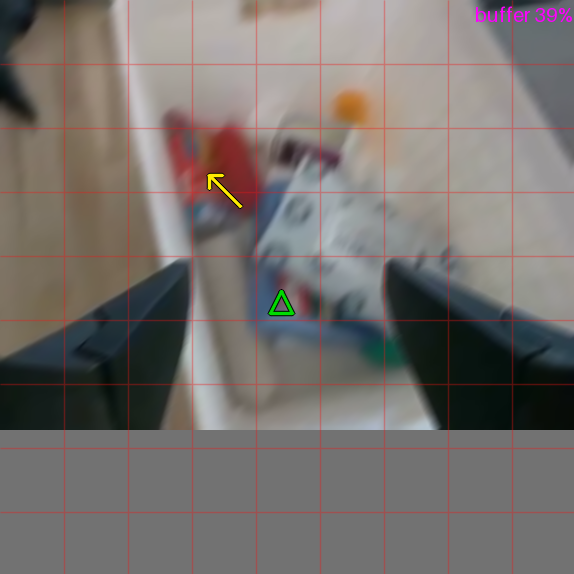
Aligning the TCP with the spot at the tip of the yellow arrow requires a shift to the left.
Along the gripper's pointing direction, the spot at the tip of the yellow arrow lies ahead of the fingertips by 36 cm.
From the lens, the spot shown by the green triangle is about 37 cm away.
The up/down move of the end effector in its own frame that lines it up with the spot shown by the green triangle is 15 cm down.
